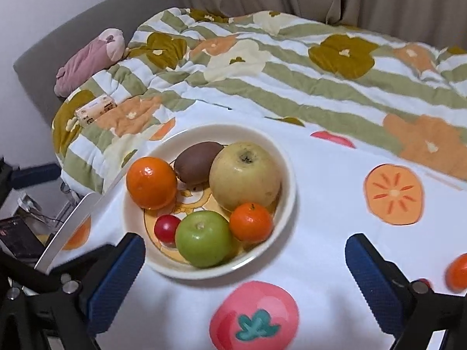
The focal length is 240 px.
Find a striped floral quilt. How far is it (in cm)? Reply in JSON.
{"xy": [424, 105], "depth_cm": 52.0}
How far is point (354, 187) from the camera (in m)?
0.250
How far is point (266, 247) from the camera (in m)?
0.195
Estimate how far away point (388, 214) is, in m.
0.220
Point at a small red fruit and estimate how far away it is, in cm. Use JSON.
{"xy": [165, 227], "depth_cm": 22.8}
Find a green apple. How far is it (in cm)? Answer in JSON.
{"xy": [204, 239], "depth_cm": 19.2}
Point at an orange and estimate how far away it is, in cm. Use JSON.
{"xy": [150, 178], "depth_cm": 23.9}
